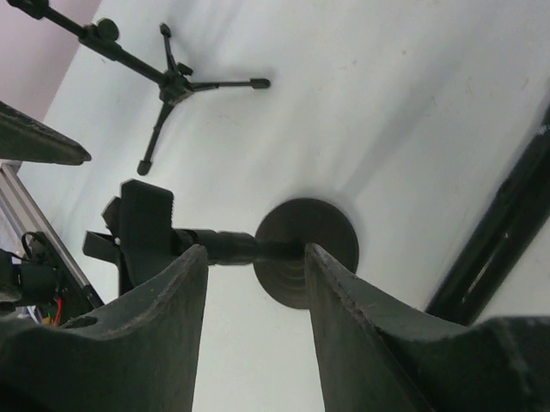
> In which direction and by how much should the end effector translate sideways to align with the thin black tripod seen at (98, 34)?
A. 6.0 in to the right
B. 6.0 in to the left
B.
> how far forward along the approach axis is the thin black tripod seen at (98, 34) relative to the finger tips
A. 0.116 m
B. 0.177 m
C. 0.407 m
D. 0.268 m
D.
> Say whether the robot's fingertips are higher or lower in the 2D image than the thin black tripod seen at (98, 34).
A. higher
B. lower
B.
